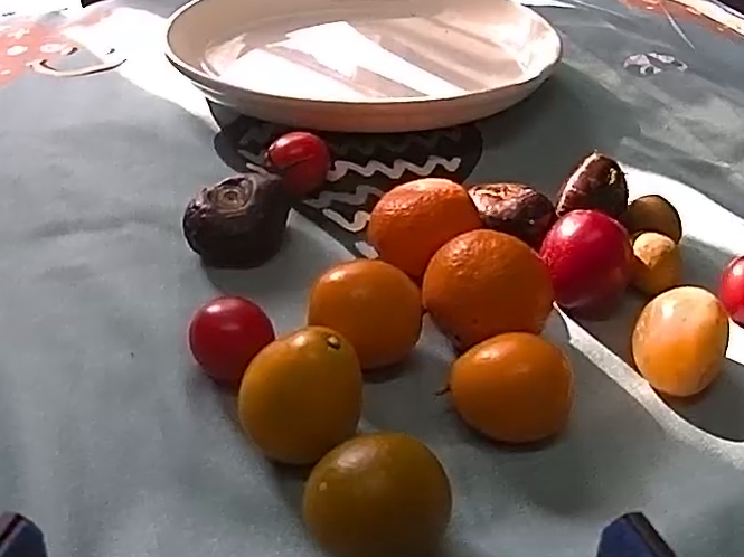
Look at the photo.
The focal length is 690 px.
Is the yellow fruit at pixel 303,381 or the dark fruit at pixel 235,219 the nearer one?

The yellow fruit

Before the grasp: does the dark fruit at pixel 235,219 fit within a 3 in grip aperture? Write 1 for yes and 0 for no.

1

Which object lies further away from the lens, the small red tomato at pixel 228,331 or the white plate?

The white plate

